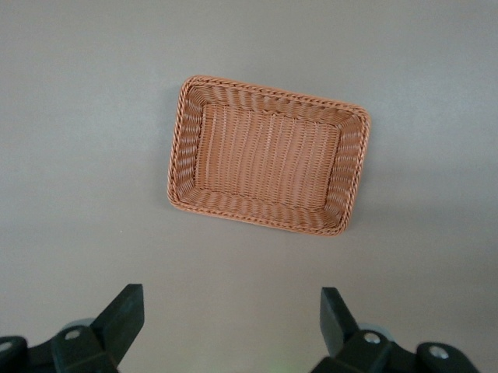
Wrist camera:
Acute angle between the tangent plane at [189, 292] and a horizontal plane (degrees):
0
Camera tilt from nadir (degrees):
8
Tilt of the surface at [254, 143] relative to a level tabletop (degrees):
0
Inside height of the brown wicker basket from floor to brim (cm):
6.1
